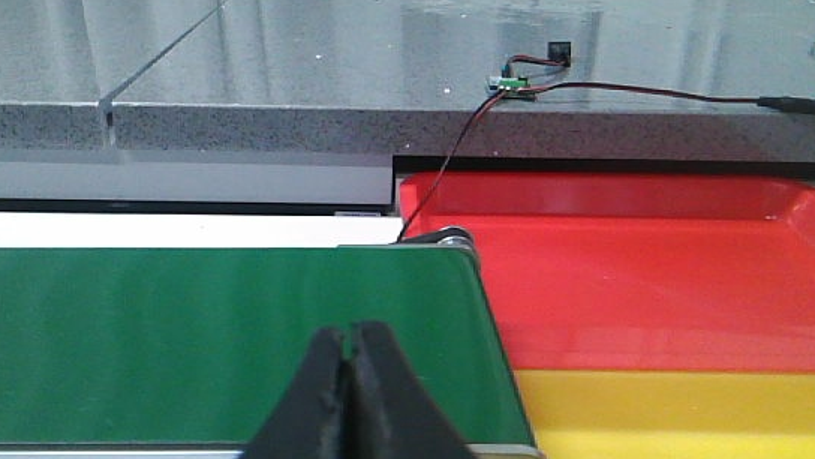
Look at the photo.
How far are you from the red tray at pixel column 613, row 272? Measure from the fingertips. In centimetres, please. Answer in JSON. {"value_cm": 44.4}
